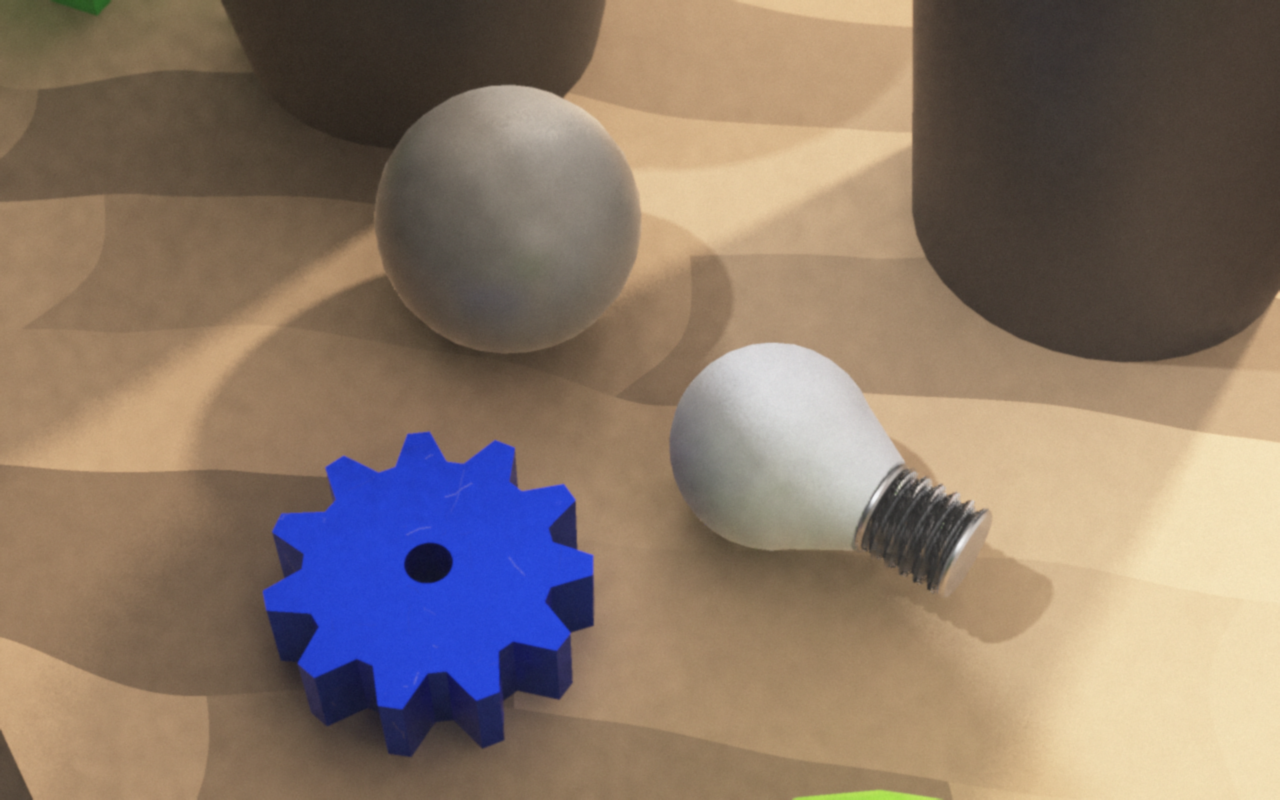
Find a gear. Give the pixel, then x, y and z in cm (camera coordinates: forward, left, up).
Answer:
(431,593), at (24.8, 2.8, -2.6)

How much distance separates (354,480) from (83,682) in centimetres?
4.5

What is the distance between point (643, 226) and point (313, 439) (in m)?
0.066

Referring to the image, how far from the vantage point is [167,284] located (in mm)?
298

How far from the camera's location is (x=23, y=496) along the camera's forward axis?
0.895ft

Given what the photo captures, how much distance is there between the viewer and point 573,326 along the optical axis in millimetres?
274

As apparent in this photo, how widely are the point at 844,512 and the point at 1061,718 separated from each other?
0.041 metres

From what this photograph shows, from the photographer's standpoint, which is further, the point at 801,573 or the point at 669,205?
the point at 669,205

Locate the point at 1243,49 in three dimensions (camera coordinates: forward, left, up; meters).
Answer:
(0.229, -0.074, 0.043)

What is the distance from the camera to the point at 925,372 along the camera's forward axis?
0.288m

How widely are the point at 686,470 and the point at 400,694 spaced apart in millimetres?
49

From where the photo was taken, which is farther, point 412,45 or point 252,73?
point 252,73

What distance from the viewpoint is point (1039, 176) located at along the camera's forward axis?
261 mm

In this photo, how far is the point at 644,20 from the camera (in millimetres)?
338

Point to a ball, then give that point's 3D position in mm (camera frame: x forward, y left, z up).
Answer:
[508,219], at (260, 18, 25)

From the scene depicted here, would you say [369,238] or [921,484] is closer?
[921,484]

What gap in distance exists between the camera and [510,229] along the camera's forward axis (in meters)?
0.261

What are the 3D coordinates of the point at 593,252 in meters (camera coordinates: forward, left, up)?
(0.266, 0.007, 0.021)

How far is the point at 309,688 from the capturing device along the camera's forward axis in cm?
24.4
